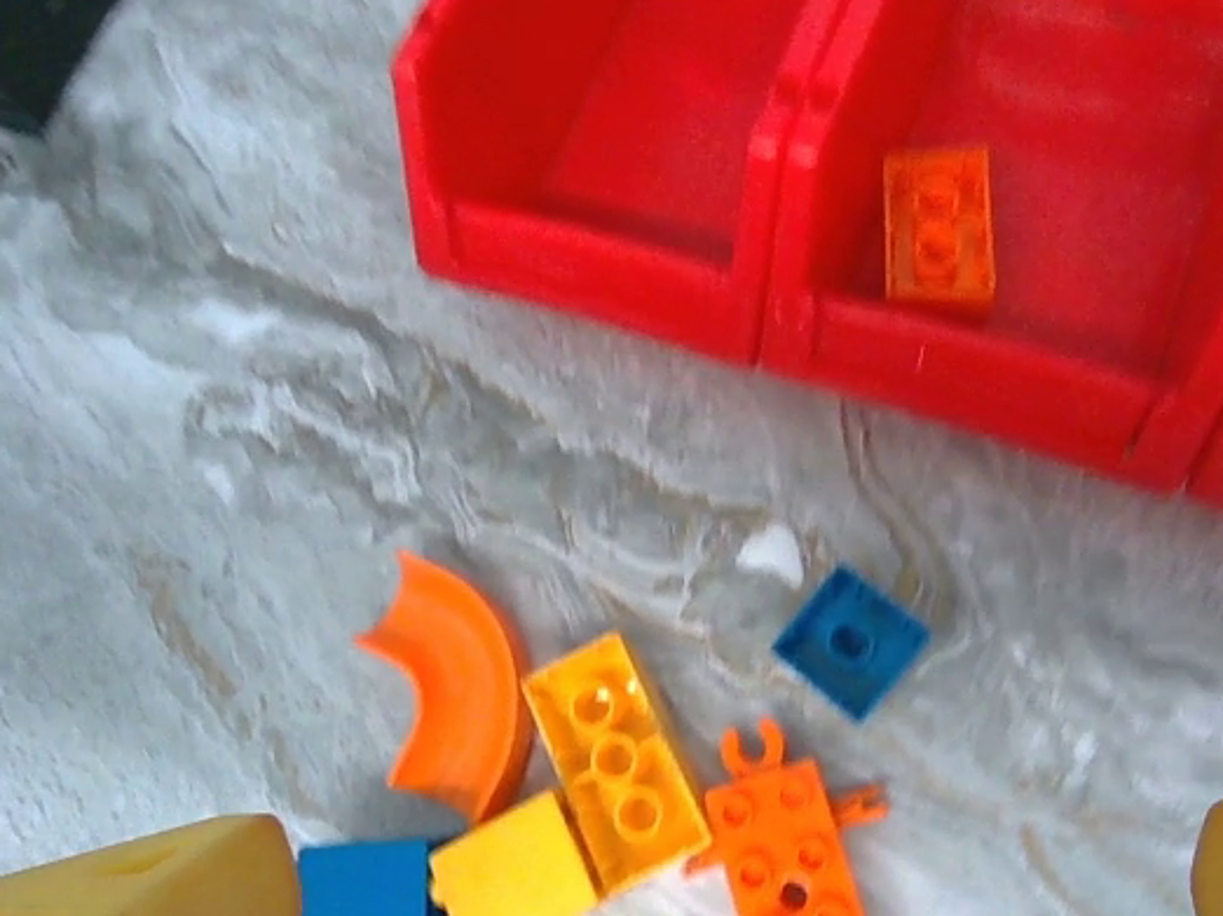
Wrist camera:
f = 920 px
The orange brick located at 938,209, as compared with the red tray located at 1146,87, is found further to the left in the image.
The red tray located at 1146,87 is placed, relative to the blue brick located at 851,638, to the right in this shot.
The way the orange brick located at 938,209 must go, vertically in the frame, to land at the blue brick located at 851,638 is down.
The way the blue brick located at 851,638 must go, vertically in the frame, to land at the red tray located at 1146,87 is up.
